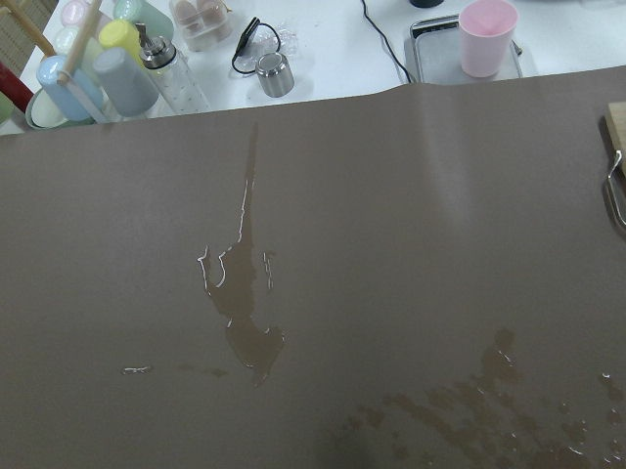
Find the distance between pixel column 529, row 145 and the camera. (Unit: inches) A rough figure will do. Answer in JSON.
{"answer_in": 21}
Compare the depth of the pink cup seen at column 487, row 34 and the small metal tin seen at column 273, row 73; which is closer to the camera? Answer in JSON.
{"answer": "pink cup"}
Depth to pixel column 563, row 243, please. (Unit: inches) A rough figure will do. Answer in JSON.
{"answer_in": 18}
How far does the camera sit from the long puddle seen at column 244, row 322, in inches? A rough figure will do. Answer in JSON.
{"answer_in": 20}
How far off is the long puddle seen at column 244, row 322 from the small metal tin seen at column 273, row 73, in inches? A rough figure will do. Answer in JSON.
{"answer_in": 17}
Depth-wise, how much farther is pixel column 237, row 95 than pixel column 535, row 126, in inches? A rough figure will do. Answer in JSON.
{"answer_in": 11}
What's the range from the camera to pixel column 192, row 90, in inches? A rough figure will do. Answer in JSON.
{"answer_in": 28}
